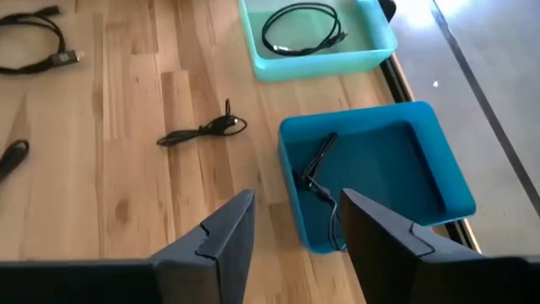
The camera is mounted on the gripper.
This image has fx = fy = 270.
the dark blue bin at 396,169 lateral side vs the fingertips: Right.
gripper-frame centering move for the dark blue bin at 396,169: Right 19 centimetres, down 13 centimetres.
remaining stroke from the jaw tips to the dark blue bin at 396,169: 32 centimetres.
